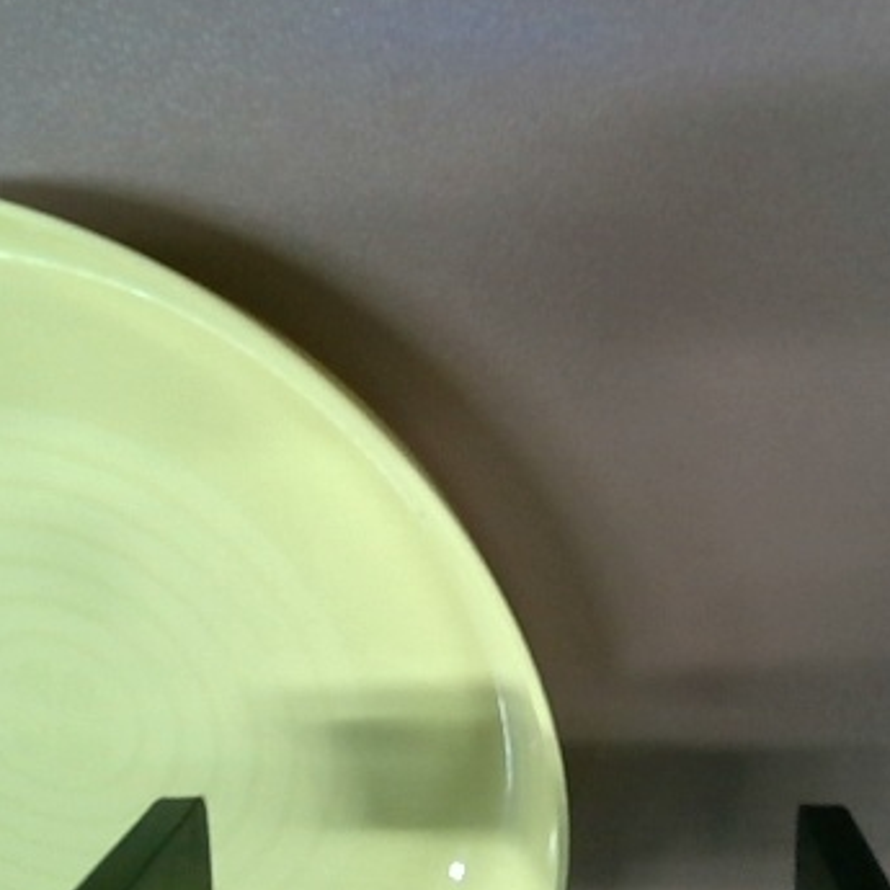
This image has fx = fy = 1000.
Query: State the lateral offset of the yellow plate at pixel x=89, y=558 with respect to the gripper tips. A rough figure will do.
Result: left 0.07 meters
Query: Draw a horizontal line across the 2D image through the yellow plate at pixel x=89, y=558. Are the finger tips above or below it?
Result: below
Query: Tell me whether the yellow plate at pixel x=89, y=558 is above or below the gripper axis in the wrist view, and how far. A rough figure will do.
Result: up 0.05 meters
